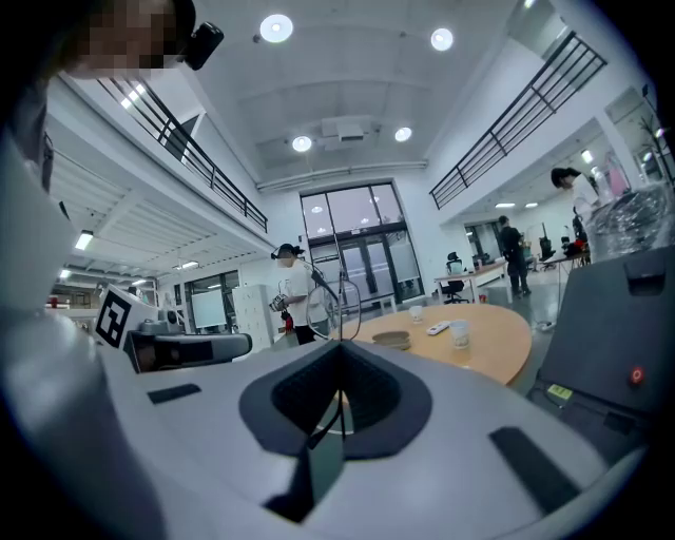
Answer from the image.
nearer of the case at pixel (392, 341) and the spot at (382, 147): The case at pixel (392, 341).
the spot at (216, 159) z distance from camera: 8.5 ft.
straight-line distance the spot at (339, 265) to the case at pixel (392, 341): 14.6 ft.
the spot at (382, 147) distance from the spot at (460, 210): 10.8 ft.
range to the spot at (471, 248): 15.6 ft.
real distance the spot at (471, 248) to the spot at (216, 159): 26.1 ft.
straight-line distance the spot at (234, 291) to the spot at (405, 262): 18.3 ft.
